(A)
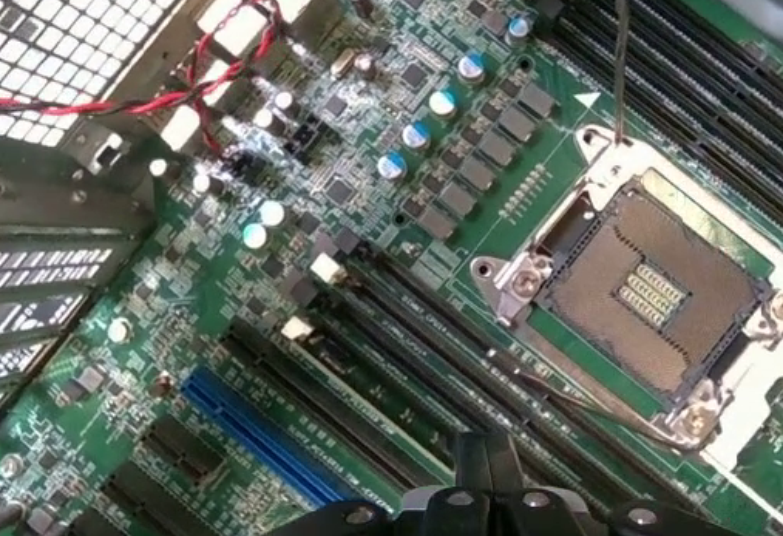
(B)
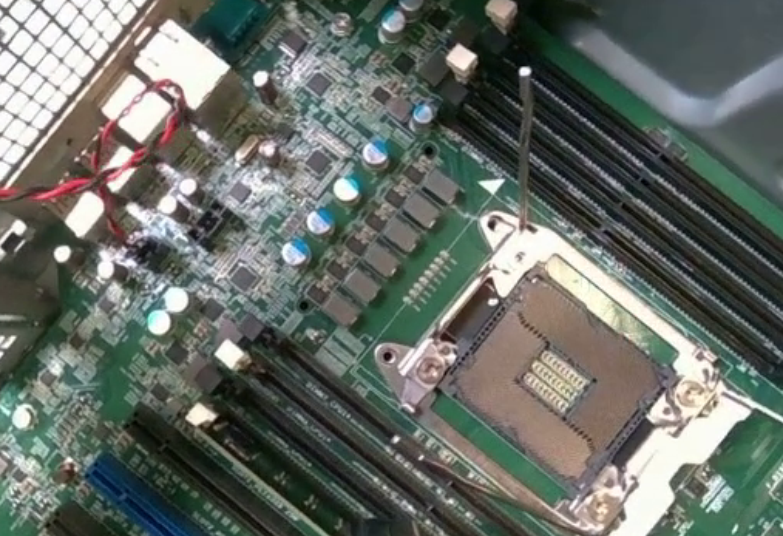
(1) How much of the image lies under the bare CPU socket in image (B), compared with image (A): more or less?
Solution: less
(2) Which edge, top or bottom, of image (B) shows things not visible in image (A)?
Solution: top
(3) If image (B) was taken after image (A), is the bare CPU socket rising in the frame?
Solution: no
